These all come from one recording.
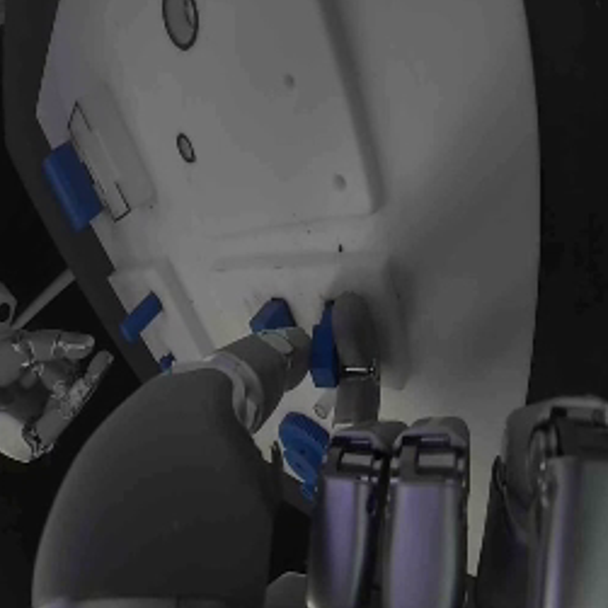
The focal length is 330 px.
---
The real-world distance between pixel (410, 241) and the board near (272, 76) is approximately 2.6 in.
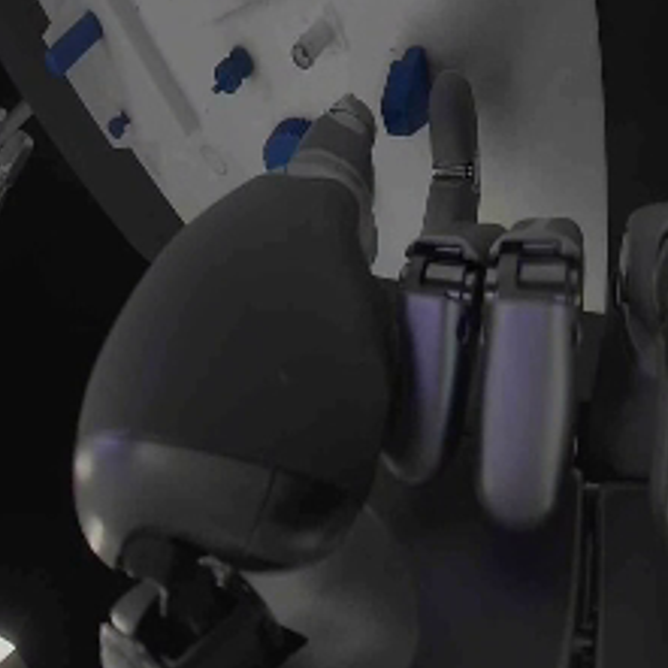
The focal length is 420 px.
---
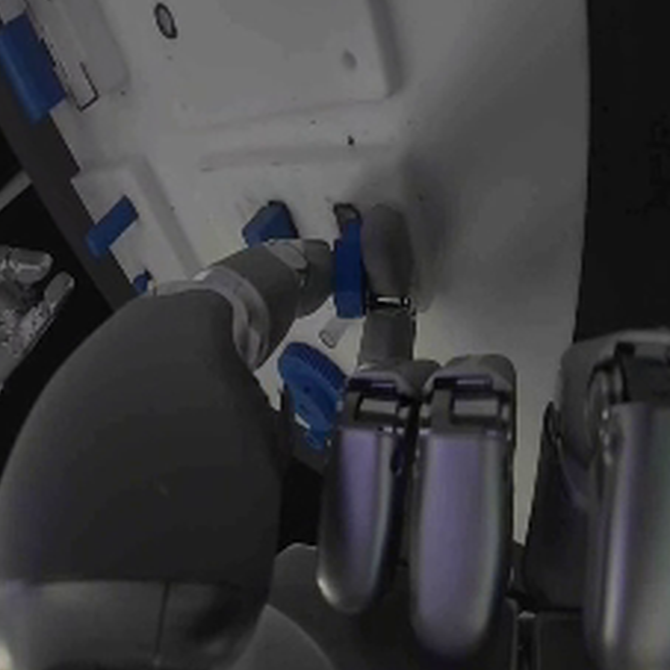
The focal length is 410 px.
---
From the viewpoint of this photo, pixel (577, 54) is 2.9 in away.
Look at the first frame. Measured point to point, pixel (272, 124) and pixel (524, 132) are 3.2 in apart.
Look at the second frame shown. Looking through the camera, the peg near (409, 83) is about 4.9 in away.
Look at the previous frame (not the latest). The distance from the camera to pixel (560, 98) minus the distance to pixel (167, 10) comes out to -2.6 in.
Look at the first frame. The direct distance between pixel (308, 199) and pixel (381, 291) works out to 1.5 in.
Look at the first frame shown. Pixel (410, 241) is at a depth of 4.5 in.
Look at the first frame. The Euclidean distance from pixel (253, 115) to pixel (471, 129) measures 2.9 in.
